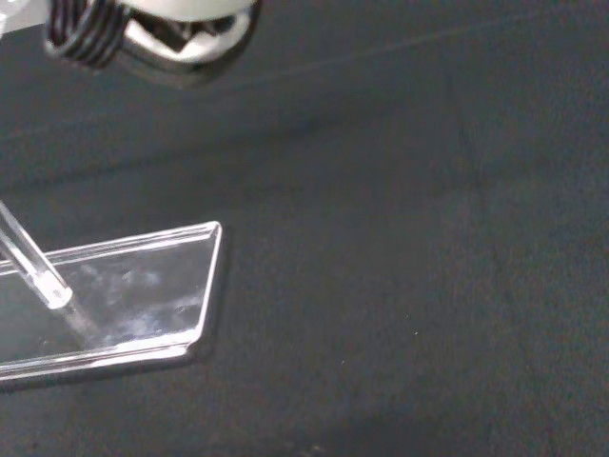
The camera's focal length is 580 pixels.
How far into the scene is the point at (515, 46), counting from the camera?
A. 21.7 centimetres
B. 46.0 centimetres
B. 46.0 centimetres
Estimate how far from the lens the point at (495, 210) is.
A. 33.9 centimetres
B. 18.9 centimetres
A. 33.9 centimetres
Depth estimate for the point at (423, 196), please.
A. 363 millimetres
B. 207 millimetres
A. 363 millimetres
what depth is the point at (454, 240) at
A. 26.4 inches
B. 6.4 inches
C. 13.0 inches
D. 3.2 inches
C. 13.0 inches
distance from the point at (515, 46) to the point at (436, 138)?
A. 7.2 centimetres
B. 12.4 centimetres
B. 12.4 centimetres
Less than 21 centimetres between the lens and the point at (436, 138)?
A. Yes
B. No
B. No
